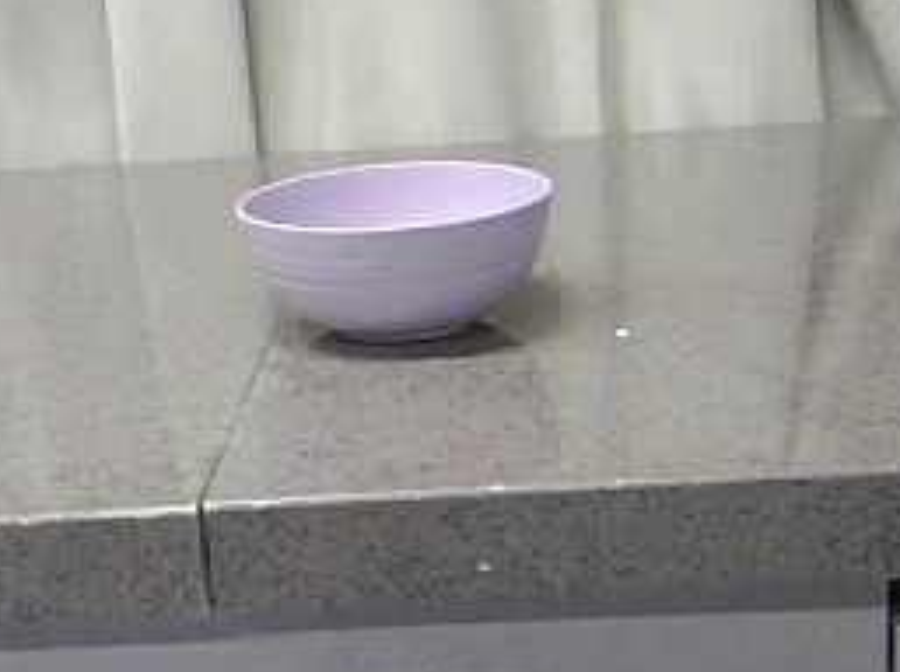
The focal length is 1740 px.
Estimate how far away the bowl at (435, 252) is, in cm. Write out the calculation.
True size ≈ 11.6 cm
Edges: (253, 252), (537, 252)
Size in the image = 537 - 253 = 284 px
Distance = focal length × true size / size in the image = 1740 × 11.6 / 284 = 71.1 cm
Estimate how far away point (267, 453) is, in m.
0.61
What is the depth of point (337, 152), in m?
1.18
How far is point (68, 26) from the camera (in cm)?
117.2
